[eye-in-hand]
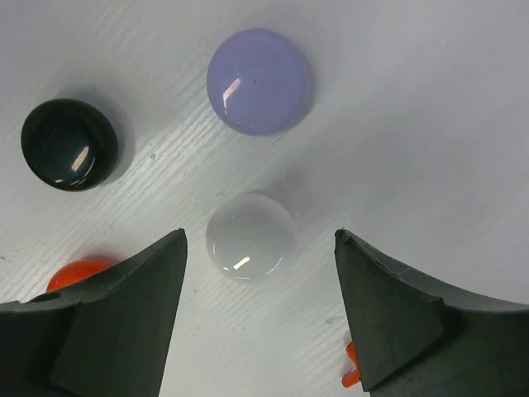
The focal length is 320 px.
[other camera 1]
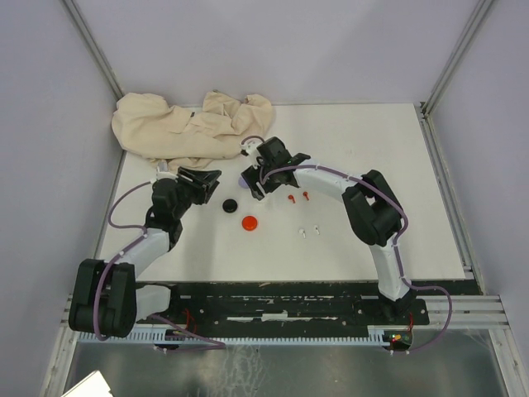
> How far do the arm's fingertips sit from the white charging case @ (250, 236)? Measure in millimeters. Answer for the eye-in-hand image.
The white charging case @ (250, 236) is 30mm away.
